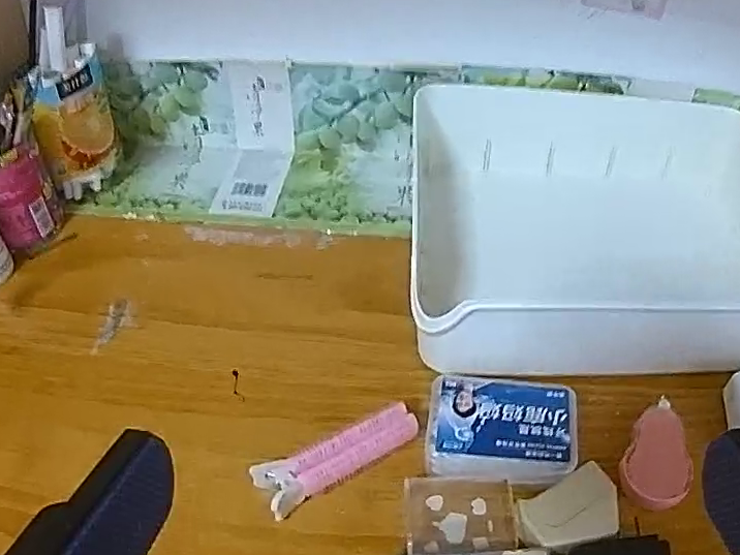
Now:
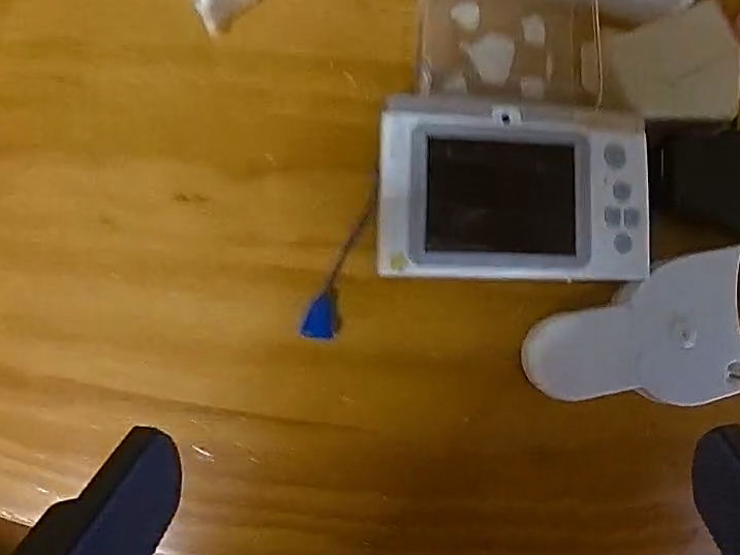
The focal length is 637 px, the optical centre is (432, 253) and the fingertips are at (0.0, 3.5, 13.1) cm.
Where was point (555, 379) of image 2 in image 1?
out of view
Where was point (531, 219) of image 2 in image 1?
out of view
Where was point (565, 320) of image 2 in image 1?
out of view
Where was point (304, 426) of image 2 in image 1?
out of view
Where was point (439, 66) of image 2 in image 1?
[419, 537]
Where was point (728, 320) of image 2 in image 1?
out of view
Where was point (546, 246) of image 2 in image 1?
out of view
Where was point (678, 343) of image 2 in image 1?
out of view
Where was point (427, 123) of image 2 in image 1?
out of view
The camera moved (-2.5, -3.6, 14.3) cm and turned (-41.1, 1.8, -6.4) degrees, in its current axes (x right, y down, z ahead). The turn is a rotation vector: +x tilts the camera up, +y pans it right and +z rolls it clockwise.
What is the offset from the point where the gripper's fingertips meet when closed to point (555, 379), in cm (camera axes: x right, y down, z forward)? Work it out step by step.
Match in image 1: out of view, so can't triangulate
Depth by eye ≈ 21.2 cm
Right of the camera ≈ 4.2 cm
Down from the camera ≈ 4.3 cm
From the fingertips = (right, down, depth) − fingertips = (4.2, 4.3, 21.2) − (0.0, 3.5, 13.1) = (4.2, 0.8, 8.1) cm
Between the fingers? no
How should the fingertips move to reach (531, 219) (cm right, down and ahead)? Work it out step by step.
Match in image 1: out of view, so can't triangulate
Depth by eye ≈ 19.8 cm
Right of the camera = (x − centre x) × depth ÷ focal length = (531 − 432) × 19.8 ÷ 637 = 3.1 cm
Down from the camera = (y − centre y) × depth ÷ focal length = (219 − 253) × 19.8 ÷ 637 = -1.1 cm
From the fingertips = (right, down, depth) − fingertips = (3.1, -1.1, 19.8) − (0.0, 3.5, 13.1) = (3.1, -4.6, 6.7) cm
Between the fingers? no
